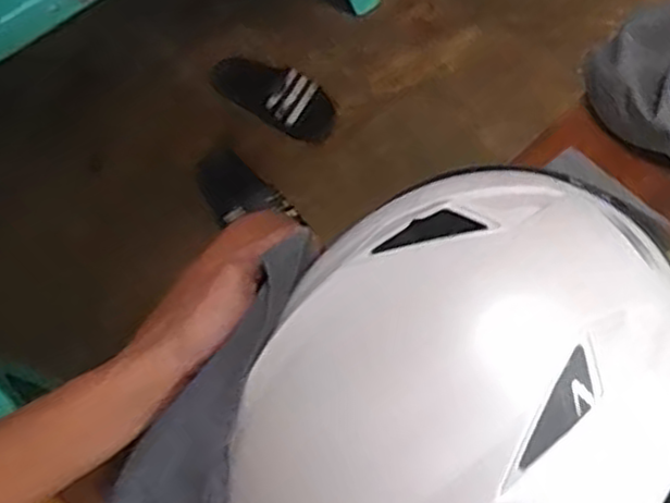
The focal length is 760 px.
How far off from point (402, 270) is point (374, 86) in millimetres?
1036

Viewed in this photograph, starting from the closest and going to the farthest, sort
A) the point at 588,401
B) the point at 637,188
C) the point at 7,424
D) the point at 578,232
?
1. the point at 588,401
2. the point at 578,232
3. the point at 7,424
4. the point at 637,188

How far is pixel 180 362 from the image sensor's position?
1.536 ft

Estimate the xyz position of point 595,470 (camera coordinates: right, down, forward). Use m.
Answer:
(0.129, 0.109, 0.372)

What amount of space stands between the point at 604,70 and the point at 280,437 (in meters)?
0.453

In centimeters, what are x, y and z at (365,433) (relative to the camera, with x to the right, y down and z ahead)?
(1.7, 9.1, 39.5)

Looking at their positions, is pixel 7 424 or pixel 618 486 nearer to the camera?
pixel 618 486

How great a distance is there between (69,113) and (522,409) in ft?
3.933

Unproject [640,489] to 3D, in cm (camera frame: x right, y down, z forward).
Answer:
(15.9, 12.5, 38.7)

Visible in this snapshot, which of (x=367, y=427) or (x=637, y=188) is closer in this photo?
(x=367, y=427)

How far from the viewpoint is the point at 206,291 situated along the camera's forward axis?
473 millimetres

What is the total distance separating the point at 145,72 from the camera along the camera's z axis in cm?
141.7

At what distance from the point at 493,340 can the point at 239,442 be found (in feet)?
0.537

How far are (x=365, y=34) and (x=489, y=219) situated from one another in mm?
1109

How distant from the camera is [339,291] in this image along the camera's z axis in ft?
1.366

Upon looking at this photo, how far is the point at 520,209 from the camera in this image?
415mm

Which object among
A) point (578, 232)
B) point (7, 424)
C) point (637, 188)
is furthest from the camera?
point (637, 188)

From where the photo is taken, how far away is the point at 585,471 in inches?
14.55

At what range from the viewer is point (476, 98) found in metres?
1.368

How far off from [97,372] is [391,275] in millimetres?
185

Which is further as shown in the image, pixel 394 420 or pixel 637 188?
pixel 637 188

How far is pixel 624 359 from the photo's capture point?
1.221 ft

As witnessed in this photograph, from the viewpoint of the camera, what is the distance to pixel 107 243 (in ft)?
4.560
